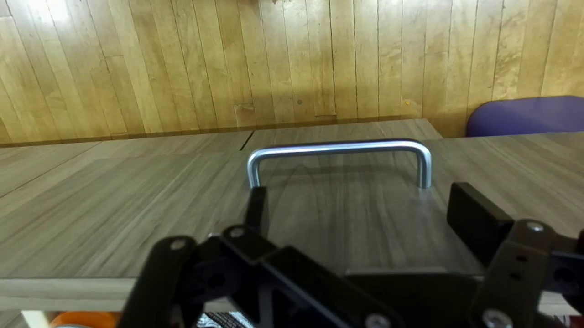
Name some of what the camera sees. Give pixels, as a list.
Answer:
- handle (337, 148)

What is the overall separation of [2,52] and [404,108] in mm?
1157

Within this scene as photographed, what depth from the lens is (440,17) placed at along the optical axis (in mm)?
804

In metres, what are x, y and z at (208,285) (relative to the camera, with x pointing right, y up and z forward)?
(-0.027, -0.040, 0.106)

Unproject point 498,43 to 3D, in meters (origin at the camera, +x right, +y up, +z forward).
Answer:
(0.497, 0.284, 0.813)

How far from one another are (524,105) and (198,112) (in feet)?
2.753

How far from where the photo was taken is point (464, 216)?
147 millimetres

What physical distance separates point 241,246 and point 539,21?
3.196 ft

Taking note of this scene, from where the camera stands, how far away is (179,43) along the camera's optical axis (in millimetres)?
898

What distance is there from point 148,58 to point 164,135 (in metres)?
0.224

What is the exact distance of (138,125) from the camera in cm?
100.8

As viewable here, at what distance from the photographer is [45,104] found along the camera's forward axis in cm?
101.5

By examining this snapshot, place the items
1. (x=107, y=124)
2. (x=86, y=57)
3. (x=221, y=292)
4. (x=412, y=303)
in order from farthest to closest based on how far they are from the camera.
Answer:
(x=107, y=124) → (x=86, y=57) → (x=221, y=292) → (x=412, y=303)

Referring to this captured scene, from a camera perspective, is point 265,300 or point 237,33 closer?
point 265,300

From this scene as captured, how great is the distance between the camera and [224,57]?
0.897 metres

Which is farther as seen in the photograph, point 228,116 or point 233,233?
point 228,116

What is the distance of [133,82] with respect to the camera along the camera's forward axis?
95.6 centimetres

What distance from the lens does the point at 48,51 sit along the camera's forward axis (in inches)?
37.39
